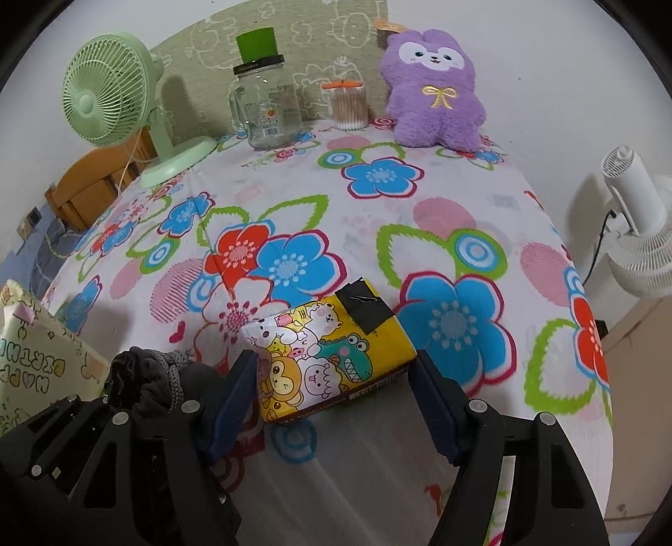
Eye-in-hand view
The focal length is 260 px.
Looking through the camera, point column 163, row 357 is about 91 mm away.
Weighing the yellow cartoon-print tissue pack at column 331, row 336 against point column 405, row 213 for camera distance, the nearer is the yellow cartoon-print tissue pack at column 331, row 336.
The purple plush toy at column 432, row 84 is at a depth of 227 mm.
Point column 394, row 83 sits 260 mm from the camera.
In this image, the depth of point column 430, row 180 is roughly 229 mm.
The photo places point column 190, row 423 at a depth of 62 mm.
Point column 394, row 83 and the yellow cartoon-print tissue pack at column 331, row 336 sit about 340 mm from each other.
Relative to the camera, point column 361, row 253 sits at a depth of 178 mm.
